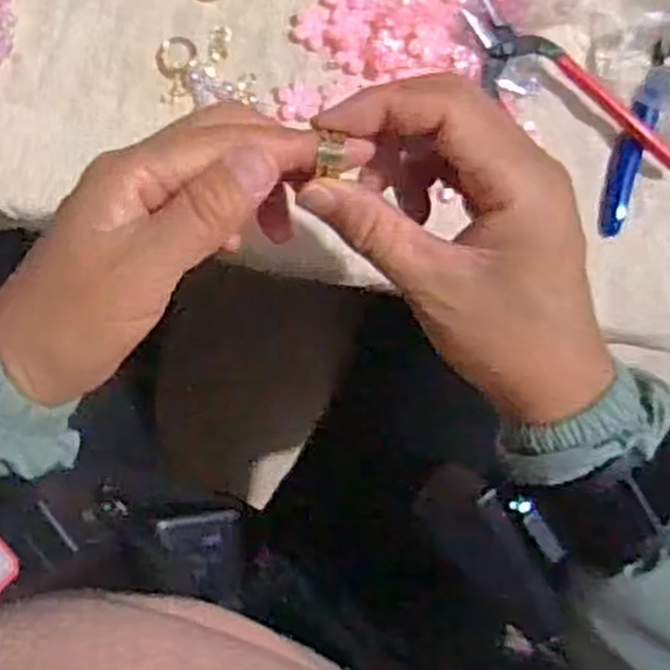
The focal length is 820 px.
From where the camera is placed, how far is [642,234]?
19.32 inches

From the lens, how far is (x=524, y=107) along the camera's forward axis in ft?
1.560

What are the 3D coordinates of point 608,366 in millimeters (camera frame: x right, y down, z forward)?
(98, 9, 314)

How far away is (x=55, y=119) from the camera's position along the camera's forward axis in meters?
0.434

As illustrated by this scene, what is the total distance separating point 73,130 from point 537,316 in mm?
279

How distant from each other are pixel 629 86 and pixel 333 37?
176 millimetres

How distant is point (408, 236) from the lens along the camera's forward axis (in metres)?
0.290

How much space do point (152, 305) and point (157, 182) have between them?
43 millimetres

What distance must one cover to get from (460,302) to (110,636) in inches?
6.64

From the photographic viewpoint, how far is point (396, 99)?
281 mm

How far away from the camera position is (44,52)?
0.431 meters

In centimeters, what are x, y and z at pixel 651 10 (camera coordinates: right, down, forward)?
(18.0, -18.7, 47.3)

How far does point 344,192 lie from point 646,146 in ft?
0.880

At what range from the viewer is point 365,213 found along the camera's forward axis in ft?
0.951

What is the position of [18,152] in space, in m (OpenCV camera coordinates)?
(-0.175, -0.101, 0.430)

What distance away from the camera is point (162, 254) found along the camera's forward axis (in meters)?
0.265

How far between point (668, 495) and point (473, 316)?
0.337ft

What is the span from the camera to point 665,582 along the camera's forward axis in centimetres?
31.9
